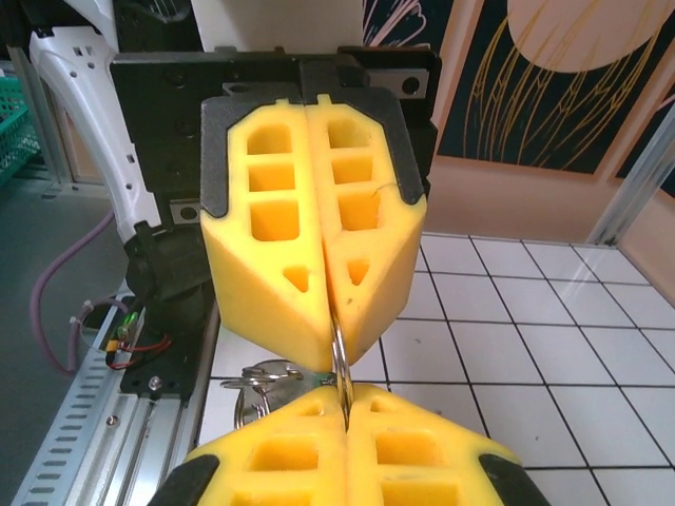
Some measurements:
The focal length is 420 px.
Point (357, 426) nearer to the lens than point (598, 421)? Yes
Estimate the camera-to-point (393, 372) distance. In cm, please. 48.9cm
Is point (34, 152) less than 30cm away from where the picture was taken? No
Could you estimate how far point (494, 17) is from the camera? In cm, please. 59.5cm
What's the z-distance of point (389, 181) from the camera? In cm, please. 9.8cm
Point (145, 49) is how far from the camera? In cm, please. 22.2cm
